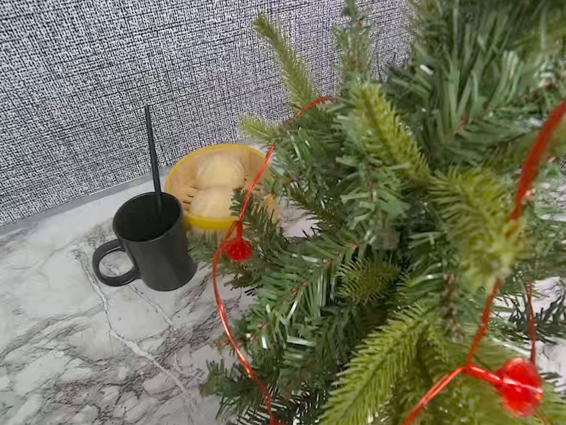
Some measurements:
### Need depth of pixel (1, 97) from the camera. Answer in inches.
19.4 in

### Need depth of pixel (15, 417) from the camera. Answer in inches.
14.0 in

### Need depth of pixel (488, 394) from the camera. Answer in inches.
4.8 in

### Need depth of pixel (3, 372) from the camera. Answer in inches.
15.2 in

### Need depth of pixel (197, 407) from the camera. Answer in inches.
14.2 in

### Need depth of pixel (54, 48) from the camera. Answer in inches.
19.5 in

